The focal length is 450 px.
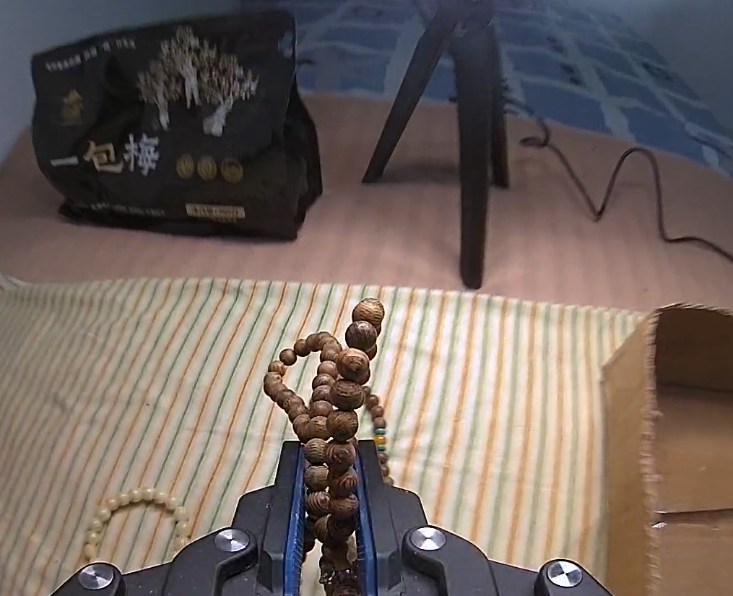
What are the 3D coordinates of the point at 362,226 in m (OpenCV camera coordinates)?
(-0.002, -0.051, 0.313)

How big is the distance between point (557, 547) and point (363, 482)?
0.133 meters

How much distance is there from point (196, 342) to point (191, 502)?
3.74 inches

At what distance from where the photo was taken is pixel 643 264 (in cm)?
29.1

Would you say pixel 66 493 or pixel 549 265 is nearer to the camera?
pixel 66 493

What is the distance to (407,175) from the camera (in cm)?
35.2

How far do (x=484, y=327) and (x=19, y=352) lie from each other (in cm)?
30.6

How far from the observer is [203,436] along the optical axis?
0.682 ft

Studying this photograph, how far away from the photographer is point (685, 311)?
7.04 inches

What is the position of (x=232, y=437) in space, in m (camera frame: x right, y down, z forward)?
(-0.067, 0.069, 0.208)

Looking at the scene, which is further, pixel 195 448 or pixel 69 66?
pixel 69 66

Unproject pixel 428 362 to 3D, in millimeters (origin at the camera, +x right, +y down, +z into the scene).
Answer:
(33, 34, 235)

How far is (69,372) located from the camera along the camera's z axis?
0.230 meters

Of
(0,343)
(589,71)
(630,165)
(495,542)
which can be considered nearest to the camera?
(495,542)

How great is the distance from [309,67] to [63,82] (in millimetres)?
337

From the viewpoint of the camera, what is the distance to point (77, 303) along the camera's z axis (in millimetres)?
262

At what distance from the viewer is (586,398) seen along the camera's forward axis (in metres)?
0.219

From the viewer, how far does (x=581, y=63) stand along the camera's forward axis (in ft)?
1.994

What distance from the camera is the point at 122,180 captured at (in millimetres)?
299

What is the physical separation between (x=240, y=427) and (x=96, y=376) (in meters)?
0.102

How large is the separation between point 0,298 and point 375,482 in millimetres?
338

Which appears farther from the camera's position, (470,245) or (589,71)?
(589,71)

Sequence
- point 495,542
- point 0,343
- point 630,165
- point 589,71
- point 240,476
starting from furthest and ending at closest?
point 589,71 → point 630,165 → point 0,343 → point 240,476 → point 495,542
